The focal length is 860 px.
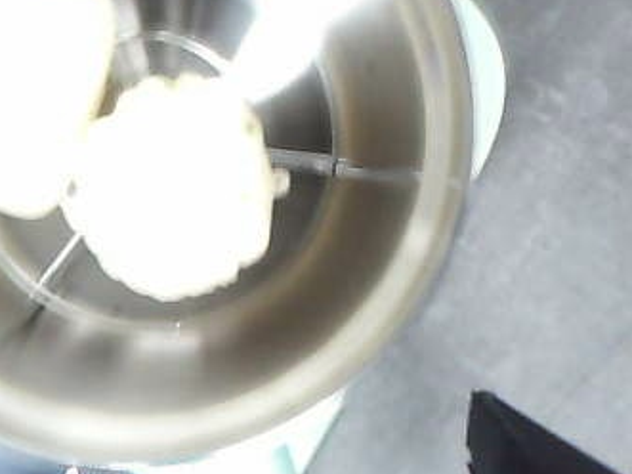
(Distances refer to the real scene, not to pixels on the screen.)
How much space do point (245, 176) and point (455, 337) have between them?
0.157 meters

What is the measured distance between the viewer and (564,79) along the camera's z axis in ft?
1.112

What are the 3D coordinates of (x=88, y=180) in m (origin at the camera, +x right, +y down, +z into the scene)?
(-0.057, -0.014, 0.211)

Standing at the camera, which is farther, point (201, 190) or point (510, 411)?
point (201, 190)

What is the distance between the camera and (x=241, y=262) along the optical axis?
0.714 ft

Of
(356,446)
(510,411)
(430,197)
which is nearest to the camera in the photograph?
(510,411)

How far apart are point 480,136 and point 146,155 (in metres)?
0.119

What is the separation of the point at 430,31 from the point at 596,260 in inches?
7.29

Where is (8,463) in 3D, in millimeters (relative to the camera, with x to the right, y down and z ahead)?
(-98, 73, 269)

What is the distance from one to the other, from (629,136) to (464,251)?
7.6 centimetres

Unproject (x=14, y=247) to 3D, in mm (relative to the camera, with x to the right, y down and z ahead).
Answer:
(-79, 3, 220)

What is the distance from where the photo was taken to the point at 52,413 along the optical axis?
0.633 feet

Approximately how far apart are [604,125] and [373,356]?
186mm

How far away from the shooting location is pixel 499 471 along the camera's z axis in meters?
0.112

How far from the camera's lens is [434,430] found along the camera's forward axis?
34.3 cm

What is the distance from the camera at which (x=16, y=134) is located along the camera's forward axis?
19.9 centimetres

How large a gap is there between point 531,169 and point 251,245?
0.160 metres

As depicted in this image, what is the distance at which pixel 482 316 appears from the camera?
0.342 m

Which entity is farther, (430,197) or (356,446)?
(356,446)

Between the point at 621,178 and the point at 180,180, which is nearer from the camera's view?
the point at 180,180

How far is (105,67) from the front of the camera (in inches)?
8.22

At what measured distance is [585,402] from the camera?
1.143ft

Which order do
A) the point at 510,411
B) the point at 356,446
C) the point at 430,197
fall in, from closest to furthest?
1. the point at 510,411
2. the point at 430,197
3. the point at 356,446
